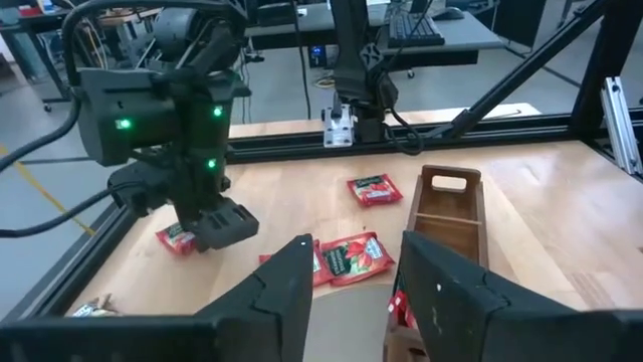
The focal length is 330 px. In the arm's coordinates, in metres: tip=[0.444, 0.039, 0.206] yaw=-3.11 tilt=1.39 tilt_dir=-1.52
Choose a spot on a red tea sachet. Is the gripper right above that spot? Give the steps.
Red tea sachet: pixel (177, 239)
Where the gripper would land: below the picture
Error right in the picture ≈ -0.226 m
Error up in the picture ≈ 0.247 m
Picture right, in the arm's axes = (cos(yaw), sin(yaw)) = (cos(-3.11), sin(-3.11)) = (-1.000, -0.032)
Picture up, in the arm's axes = (-sin(yaw), cos(yaw)) = (0.032, -1.000)
Move = error right × picture right + error up × picture up = -0.226 × (-1.000, -0.032) + 0.247 × (0.032, -1.000) = (0.234, -0.240) m
Goal = tip + move = (0.444, 0.039) + (0.234, -0.240) = (0.678, -0.201) m
Distance to move = √(0.234² + (-0.240)²) = 0.335 m
Lined up (within 0.02 m)? 0.335 ≥ 0.02, so no
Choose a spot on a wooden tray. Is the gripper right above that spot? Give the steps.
Wooden tray: pixel (447, 207)
Where the gripper would land: below the picture
Error right in the picture ≈ 0.132 m
Error up in the picture ≈ 0.266 m
Picture right, in the arm's axes = (cos(yaw), sin(yaw)) = (cos(-3.11), sin(-3.11)) = (-1.000, -0.032)
Picture up, in the arm's axes = (-sin(yaw), cos(yaw)) = (0.032, -1.000)
Move = error right × picture right + error up × picture up = 0.132 × (-1.000, -0.032) + 0.266 × (0.032, -1.000) = (-0.123, -0.270) m
Goal = tip + move = (0.444, 0.039) + (-0.123, -0.270) = (0.321, -0.231) m
Distance to move = √((-0.123)² + (-0.270)²) = 0.297 m
Lined up (within 0.02 m)? 0.297 ≥ 0.02, so no
